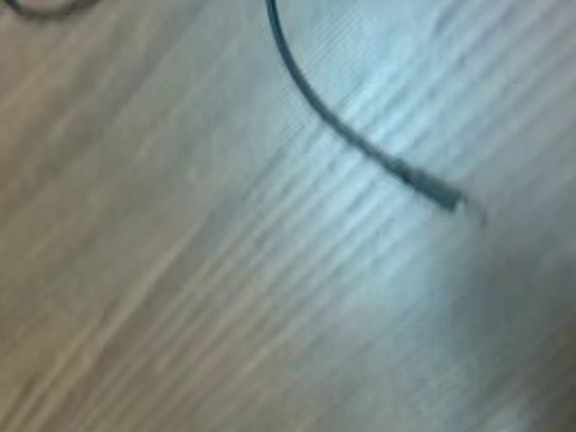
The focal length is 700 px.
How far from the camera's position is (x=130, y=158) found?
0.378m

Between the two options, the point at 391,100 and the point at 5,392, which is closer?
the point at 391,100

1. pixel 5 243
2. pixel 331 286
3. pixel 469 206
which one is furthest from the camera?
pixel 5 243

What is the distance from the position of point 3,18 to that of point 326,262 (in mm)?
228

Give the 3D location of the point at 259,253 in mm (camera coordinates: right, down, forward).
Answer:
(-15, 20, 364)

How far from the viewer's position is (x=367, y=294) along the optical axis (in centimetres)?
35.1

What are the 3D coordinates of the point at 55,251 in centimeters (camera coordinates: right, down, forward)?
(-13.6, 2.1, 39.8)

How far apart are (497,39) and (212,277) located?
18.0cm

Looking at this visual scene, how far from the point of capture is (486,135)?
329 millimetres

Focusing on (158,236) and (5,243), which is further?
(5,243)

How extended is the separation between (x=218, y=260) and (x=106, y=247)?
68mm

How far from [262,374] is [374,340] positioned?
0.210 ft

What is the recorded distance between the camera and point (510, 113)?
0.325 m

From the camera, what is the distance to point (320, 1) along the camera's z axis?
34.3 cm

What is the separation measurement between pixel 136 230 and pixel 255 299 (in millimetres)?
77

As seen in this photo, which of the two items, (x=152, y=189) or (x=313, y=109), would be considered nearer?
(x=313, y=109)

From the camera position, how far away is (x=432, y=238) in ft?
1.116

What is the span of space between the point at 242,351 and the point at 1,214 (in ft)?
0.547

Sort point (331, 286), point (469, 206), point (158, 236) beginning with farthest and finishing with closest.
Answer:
point (158, 236)
point (331, 286)
point (469, 206)

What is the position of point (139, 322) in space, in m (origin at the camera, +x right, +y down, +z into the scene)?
(-0.084, 0.060, 0.388)

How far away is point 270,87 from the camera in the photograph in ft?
1.160

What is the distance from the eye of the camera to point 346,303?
0.354 m

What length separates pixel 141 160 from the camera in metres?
0.377
